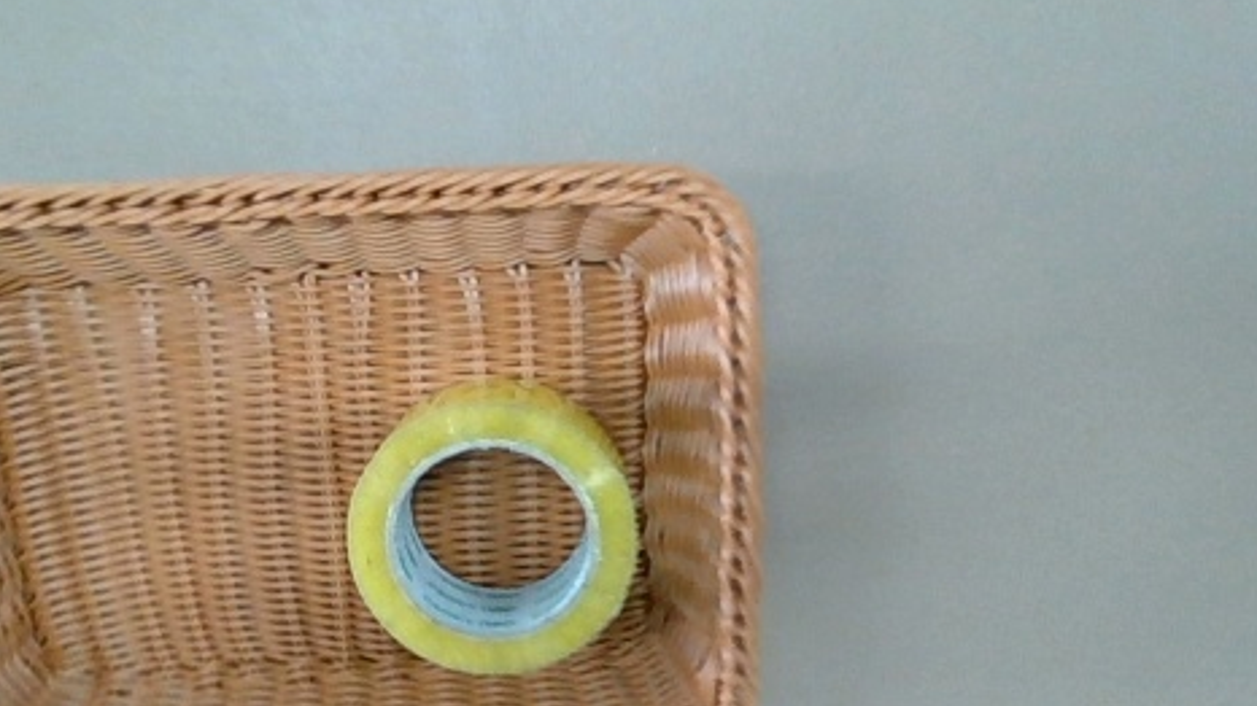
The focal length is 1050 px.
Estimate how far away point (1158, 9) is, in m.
0.406
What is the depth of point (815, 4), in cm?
40.1
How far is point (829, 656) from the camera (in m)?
0.479
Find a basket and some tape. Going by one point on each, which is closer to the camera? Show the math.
Basket: pixel (268, 195), depth ≈ 35.7 cm
Tape: pixel (484, 648), depth ≈ 41.1 cm
Comparison: 35.7 < 41.1
Closer: basket
